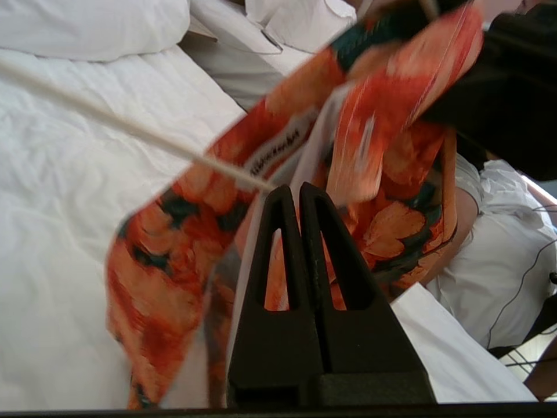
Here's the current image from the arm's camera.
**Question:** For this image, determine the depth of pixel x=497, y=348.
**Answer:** About 46.8 in.

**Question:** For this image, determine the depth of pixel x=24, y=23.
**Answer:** About 24.4 in.

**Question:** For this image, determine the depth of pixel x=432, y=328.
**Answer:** About 24.4 in.

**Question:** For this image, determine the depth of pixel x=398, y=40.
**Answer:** About 6.7 in.

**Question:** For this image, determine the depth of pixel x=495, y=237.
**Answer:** About 48.1 in.

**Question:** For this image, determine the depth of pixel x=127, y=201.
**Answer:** About 19.3 in.

